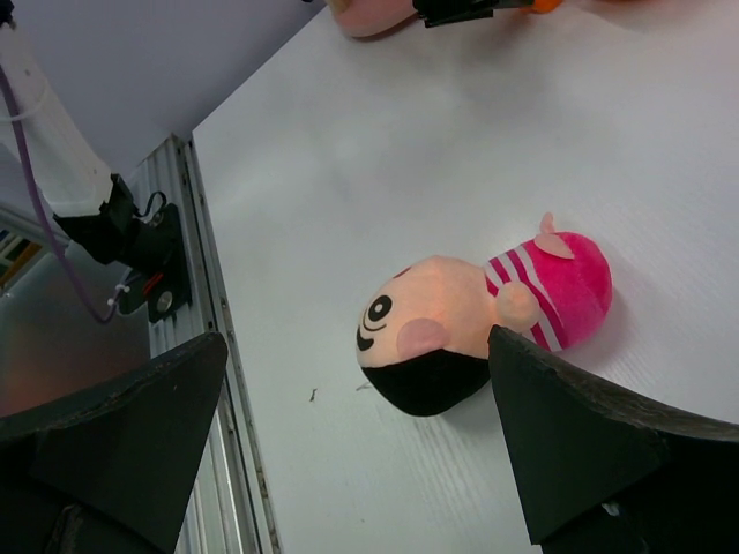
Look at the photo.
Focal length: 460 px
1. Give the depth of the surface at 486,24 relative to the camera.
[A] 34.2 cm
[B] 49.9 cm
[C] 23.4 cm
B
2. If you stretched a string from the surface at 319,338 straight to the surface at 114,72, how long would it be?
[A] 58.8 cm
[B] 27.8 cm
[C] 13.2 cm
A
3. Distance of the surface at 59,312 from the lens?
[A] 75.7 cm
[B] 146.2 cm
A
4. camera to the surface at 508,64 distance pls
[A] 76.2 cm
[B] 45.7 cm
B
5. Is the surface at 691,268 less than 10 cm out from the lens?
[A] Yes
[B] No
B
